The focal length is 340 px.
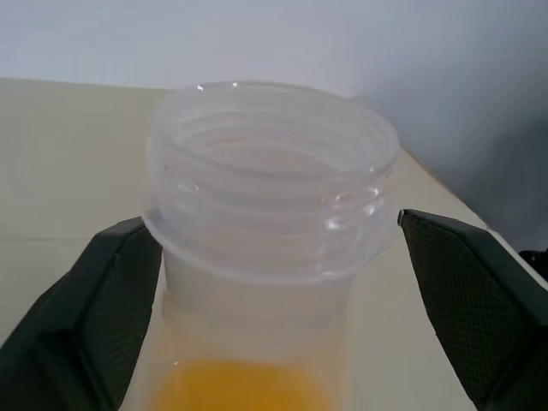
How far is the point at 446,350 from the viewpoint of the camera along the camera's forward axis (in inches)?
2.98

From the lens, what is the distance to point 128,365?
2.81 inches

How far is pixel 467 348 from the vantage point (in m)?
0.069

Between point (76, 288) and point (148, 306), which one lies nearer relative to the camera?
point (76, 288)

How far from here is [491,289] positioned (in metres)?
0.064

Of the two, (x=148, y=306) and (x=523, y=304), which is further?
(x=148, y=306)

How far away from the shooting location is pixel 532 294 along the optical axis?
0.194ft

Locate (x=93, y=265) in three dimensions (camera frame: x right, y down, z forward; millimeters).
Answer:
(-34, 12, 65)

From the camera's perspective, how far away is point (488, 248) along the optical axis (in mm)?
70

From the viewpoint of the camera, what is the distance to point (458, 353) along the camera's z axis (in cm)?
7.2

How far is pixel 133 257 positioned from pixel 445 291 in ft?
0.232

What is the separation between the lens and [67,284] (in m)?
0.061

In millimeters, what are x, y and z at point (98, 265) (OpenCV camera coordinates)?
(-33, 12, 65)

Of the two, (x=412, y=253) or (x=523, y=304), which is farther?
(x=412, y=253)

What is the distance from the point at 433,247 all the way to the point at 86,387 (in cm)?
8.0
